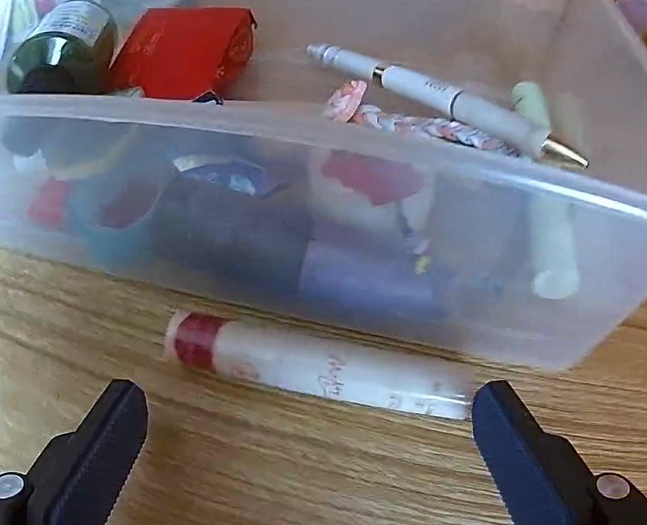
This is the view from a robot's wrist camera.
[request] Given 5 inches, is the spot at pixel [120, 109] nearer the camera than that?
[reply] Yes.
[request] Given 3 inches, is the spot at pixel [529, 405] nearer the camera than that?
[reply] No.
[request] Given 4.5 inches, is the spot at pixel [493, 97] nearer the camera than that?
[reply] No.
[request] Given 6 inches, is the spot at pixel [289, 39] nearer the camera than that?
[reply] No.
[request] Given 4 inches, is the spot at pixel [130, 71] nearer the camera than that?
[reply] No.
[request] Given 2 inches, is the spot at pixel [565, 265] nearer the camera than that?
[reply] No.
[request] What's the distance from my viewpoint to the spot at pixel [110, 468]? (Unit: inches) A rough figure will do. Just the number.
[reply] 3
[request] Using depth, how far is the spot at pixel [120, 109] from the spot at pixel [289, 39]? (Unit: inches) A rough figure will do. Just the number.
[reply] 6
